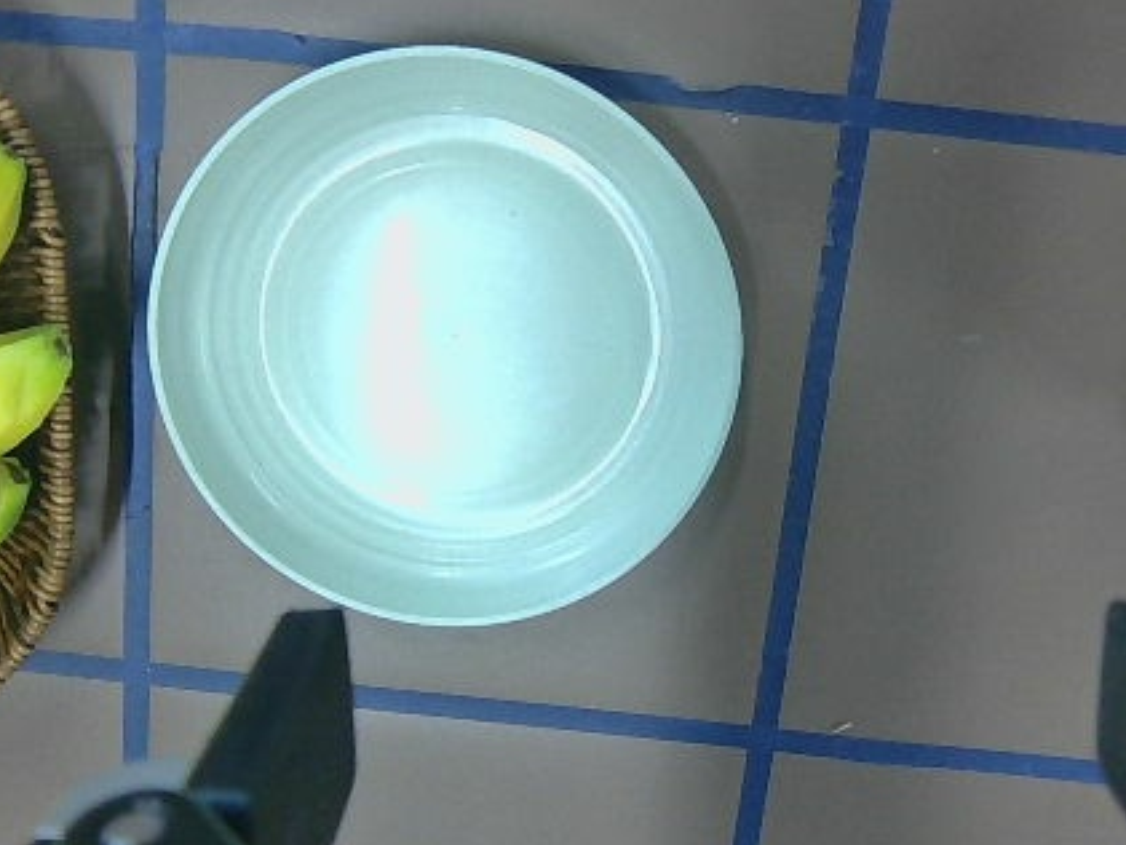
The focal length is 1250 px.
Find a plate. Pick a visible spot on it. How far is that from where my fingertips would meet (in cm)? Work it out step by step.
Where the fingertips would meet: at (723, 633), depth ≈ 15.9 cm
Plate: at (447, 327), depth ≈ 43.2 cm
Ahead = object depth - fingertip depth = 43.2 - 15.9 = 27.3 cm
Right of the fingertips ≈ -7.6 cm
Down from the fingertips ≈ -4.0 cm
Distance = √(ahead² + right² + down²) = √(27.3² + (-7.6)² + (-4.0)²) = 28.6 cm
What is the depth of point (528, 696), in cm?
47.5
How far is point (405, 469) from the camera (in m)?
0.44
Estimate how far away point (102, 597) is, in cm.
46.8
